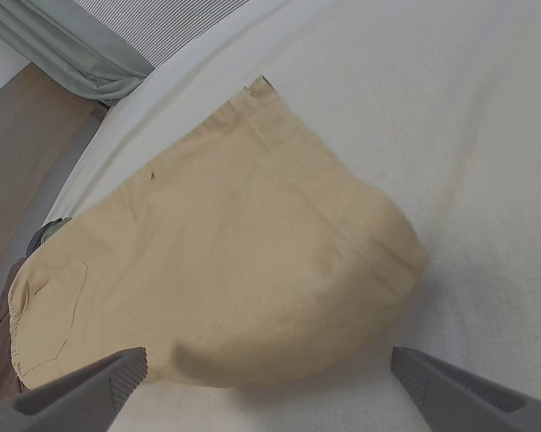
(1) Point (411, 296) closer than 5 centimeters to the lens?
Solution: no
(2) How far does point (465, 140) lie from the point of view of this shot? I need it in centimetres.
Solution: 11.4
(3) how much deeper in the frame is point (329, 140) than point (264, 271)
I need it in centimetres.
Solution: 5.3
